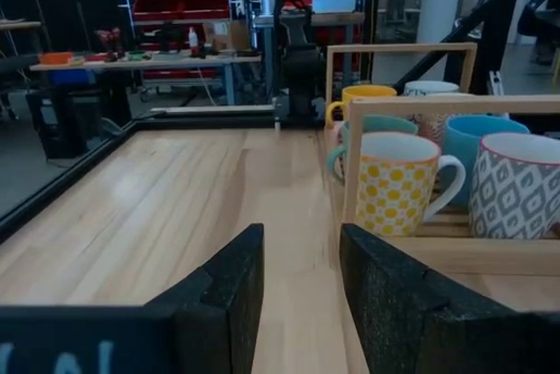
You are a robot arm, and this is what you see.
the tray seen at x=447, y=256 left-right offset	right by 6.0 inches
